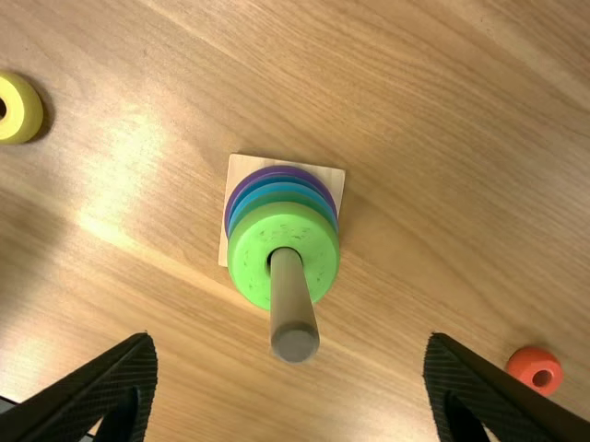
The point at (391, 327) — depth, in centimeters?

About 30.9 centimeters.

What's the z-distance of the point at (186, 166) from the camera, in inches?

That's 10.6 inches.

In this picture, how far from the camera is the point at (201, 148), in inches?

Approximately 10.5 inches.

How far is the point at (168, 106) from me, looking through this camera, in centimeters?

Around 25.8 centimeters.

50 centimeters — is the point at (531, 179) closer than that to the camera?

yes

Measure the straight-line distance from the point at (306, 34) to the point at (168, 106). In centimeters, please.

About 11.1 centimeters, straight-line.

